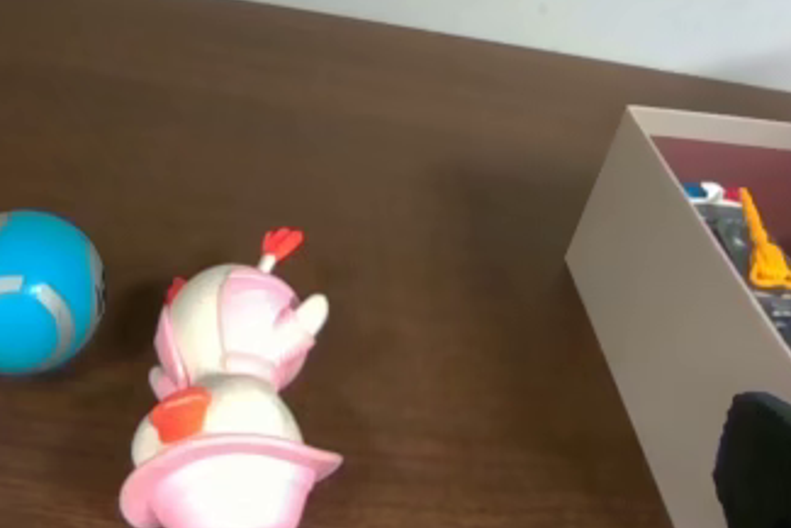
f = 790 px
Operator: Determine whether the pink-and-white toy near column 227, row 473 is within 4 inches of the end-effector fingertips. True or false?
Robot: False
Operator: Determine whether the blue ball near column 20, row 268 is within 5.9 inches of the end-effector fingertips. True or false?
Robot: False
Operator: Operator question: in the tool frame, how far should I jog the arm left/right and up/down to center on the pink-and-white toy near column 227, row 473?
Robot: Left: 1.4 inches; down: 4.3 inches
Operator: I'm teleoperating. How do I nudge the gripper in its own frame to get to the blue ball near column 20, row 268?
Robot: Left: 4.4 inches; down: 3.0 inches; forward: 5.9 inches
